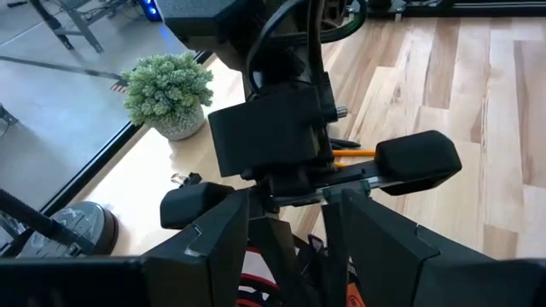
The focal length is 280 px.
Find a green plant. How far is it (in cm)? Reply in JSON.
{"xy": [167, 90], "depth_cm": 42.7}
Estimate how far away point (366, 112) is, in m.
0.464
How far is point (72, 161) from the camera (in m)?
1.959
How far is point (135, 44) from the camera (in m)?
2.983
